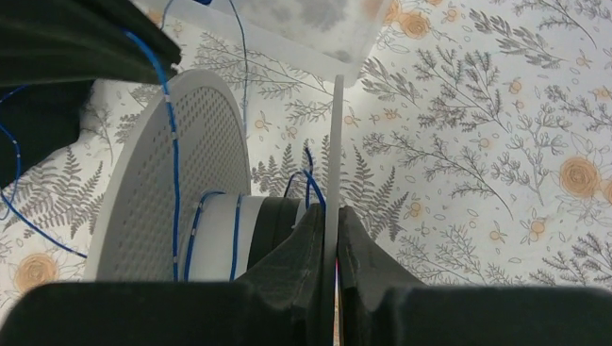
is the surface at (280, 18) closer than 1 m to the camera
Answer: Yes
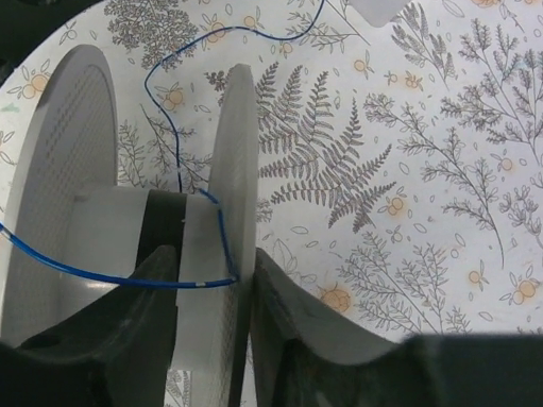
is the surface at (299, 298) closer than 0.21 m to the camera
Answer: Yes
